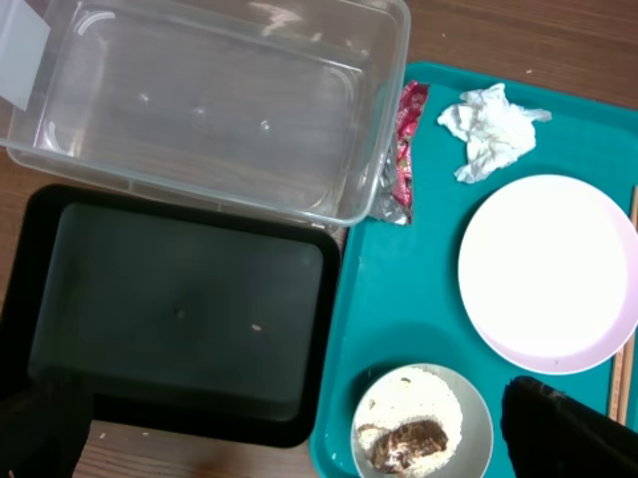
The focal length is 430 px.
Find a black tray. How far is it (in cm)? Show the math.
Position in the image: (169, 298)
Opposite edges: (8, 289), (325, 345)
Size in pixels = √((325 - 8)² + (345 - 289)²) = 322 px
Real size ≈ 27.7 cm
Depth = focal length × real size / size in pixels = 430 × 27.7 / 322 = 37.0 cm
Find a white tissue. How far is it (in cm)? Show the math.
Position in the image: (488, 121)
Opposite edges: (472, 91), (512, 161)
Size in pixels = √((512 - 472)² + (161 - 91)²) = 81 px
Real size ≈ 7.7 cm
Depth = focal length × real size / size in pixels = 430 × 7.7 / 81 = 40.9 cm
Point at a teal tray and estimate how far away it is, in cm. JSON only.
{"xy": [402, 324], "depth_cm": 41.1}
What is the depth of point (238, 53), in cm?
42.0
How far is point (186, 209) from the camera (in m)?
0.396
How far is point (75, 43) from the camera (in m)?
0.408
